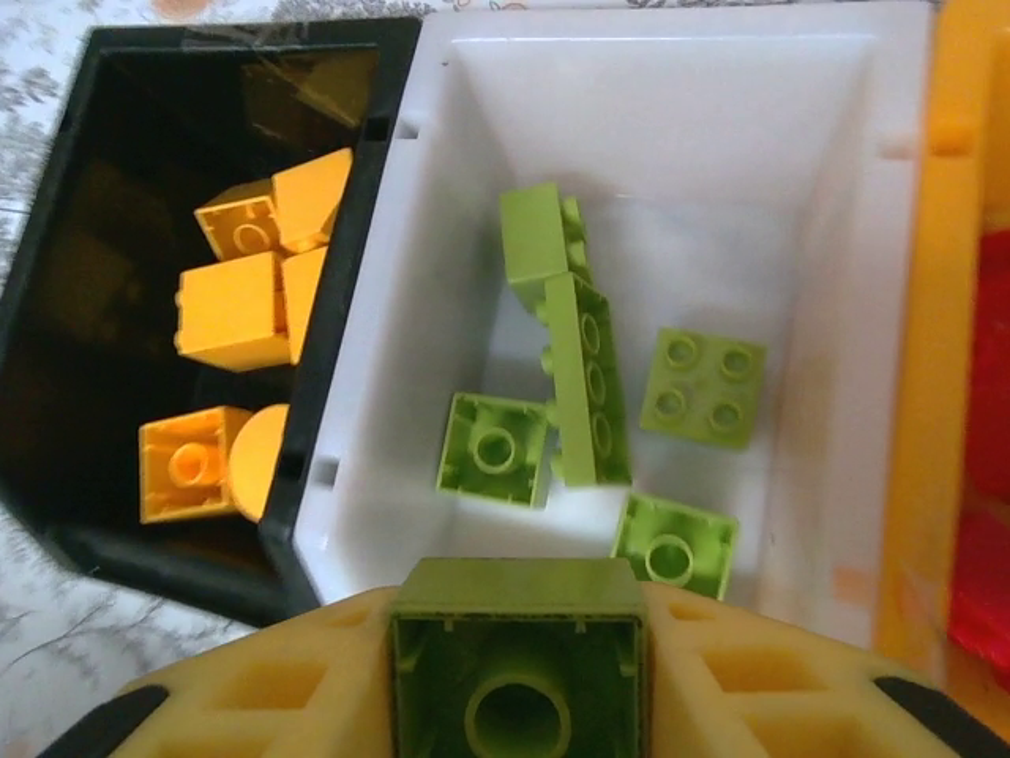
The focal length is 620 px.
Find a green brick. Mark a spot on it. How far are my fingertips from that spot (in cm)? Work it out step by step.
Where the fingertips would meet: at (517, 613), depth ≈ 9.3 cm
Green brick: at (674, 544), depth ≈ 17.3 cm
Ahead = object depth - fingertip depth = 17.3 - 9.3 = 8.0 cm
Right of the fingertips ≈ 4.5 cm
Down from the fingertips ≈ 1.1 cm
Total distance = √(ahead² + right² + down²) = √(8.0² + 4.5² + 1.1²) = 9.2 cm
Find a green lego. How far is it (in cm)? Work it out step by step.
Location: (521, 654)
Edges: (393, 658), (644, 658)
Size in pixels = 644 - 393 = 251 px
True size ≈ 3.1 cm
Depth = focal length × true size / size in pixels = 620 × 3.1 / 251 = 7.7 cm
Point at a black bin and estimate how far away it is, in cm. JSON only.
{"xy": [180, 114], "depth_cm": 21.6}
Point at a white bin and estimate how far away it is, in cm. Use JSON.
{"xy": [734, 146], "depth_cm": 17.6}
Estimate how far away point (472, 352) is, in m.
0.204
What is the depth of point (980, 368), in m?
0.139
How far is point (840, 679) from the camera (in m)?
0.062
